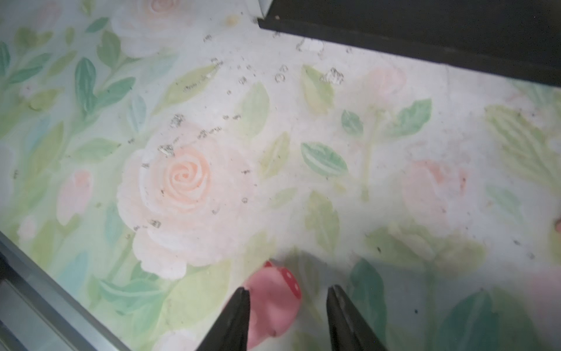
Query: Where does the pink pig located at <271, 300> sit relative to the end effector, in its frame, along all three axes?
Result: 0.007m to the left, then 0.011m down, then 0.005m forward.
